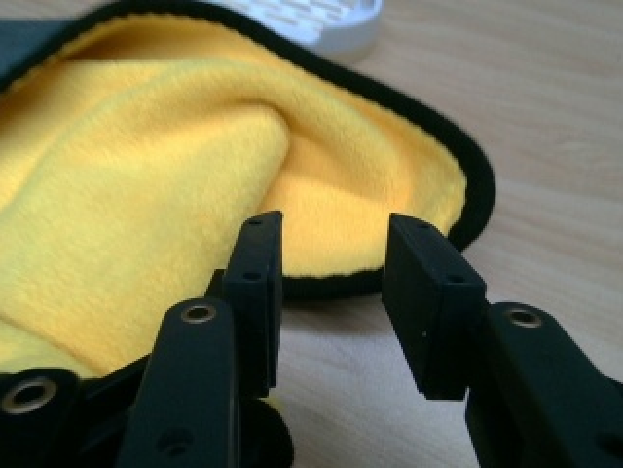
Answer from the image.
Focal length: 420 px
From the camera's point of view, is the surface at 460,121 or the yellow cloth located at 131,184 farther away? The surface at 460,121.
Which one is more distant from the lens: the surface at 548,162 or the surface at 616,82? The surface at 616,82.
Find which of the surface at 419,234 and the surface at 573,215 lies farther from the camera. The surface at 573,215.
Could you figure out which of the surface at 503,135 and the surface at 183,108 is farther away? The surface at 503,135.
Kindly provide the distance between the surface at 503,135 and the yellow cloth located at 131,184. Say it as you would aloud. One hundred seventy-six millimetres.
